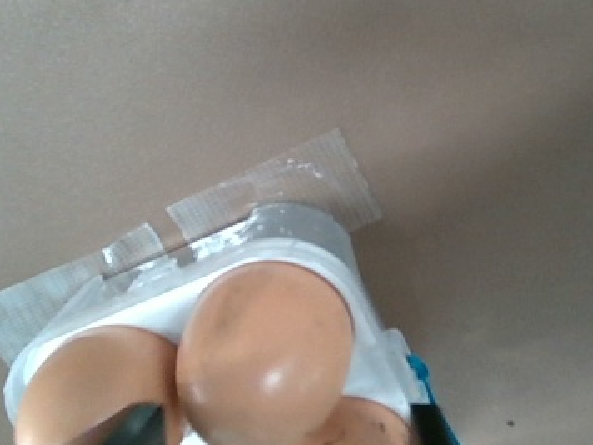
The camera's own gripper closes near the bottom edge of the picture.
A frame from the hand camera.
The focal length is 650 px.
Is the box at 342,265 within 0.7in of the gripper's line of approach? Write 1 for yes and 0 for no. 0
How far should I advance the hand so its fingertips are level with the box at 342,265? approximately 0.4in
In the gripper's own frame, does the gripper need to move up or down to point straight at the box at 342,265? up
